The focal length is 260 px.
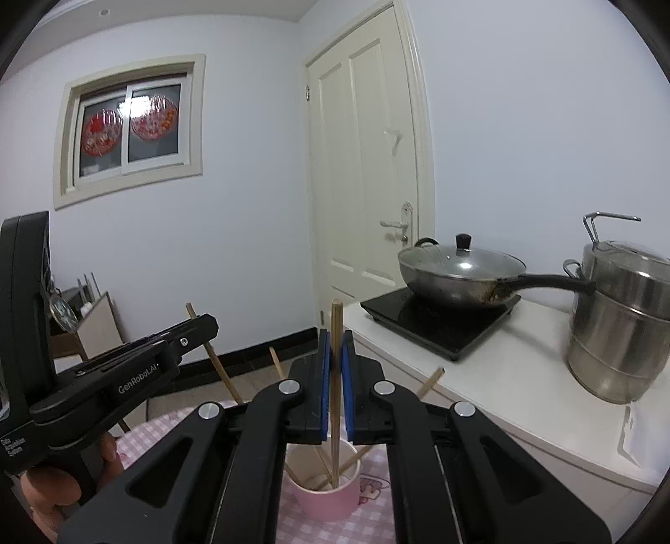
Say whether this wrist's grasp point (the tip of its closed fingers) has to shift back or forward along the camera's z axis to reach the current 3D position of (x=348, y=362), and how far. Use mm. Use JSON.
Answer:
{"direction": "back", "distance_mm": 34}

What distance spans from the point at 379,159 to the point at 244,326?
1.308 meters

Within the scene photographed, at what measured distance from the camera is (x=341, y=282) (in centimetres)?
153.2

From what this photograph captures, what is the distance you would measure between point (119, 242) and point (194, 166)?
63.5cm

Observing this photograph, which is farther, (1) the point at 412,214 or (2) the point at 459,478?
(1) the point at 412,214

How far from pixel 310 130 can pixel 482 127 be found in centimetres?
114.0

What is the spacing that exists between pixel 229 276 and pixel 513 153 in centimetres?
155.3

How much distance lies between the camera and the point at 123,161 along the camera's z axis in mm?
1078

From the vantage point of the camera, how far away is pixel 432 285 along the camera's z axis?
494 mm

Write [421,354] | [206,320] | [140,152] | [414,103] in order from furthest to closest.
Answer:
[140,152] → [414,103] → [421,354] → [206,320]

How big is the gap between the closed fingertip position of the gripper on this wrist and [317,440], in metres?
0.066

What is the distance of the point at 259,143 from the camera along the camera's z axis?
1423 mm

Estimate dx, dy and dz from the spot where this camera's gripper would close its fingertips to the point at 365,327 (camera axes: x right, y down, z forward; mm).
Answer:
(71, 86, 445)

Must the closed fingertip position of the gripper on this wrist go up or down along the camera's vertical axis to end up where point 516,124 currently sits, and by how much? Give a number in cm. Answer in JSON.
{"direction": "up", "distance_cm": 46.7}

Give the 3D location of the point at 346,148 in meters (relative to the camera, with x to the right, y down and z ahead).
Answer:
(0.065, -0.641, 1.220)

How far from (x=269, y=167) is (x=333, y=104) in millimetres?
559

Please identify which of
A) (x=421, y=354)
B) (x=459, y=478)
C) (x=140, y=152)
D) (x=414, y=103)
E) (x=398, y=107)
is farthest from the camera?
(x=140, y=152)

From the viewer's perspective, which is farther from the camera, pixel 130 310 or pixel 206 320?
pixel 130 310

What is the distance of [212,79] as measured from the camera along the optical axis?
1149mm

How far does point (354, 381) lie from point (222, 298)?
1.606 m

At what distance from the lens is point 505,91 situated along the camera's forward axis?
1.636 feet

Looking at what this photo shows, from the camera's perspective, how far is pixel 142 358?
0.087 meters

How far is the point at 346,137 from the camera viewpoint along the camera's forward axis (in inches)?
47.23

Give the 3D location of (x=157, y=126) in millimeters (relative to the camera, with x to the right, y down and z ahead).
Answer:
(-1089, -914, 1136)

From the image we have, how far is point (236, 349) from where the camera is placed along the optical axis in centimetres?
164.0

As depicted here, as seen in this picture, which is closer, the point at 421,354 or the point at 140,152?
the point at 421,354

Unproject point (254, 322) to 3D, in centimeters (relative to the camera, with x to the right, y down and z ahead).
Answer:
(-53.2, 32.9, 167.4)
